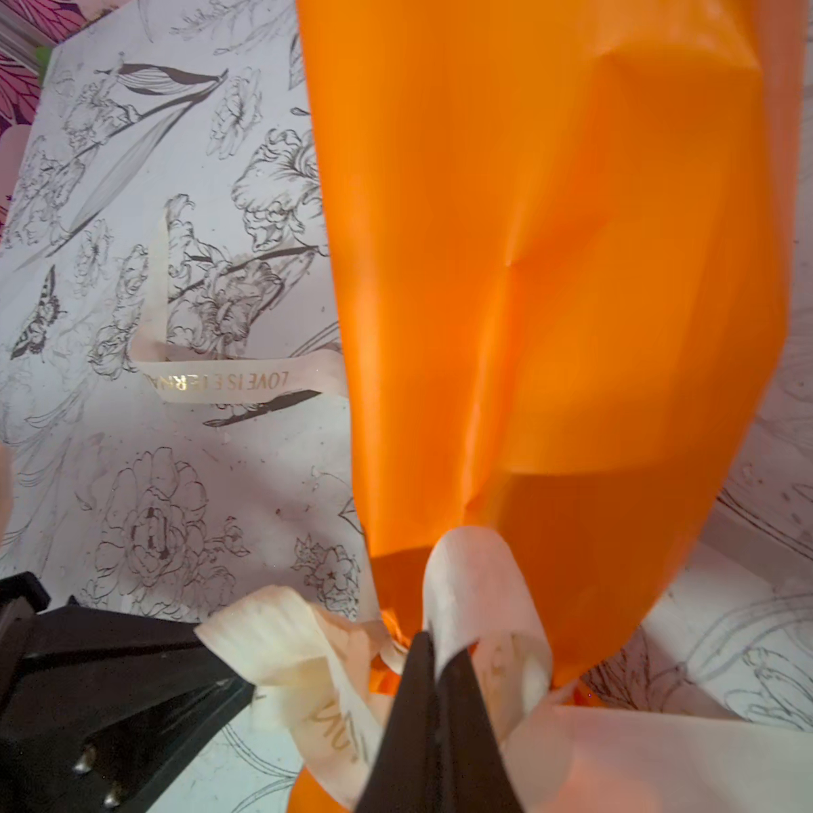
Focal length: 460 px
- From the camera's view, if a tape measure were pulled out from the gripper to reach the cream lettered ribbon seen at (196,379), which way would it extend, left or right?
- left
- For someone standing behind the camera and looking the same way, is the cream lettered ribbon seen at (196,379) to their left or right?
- left
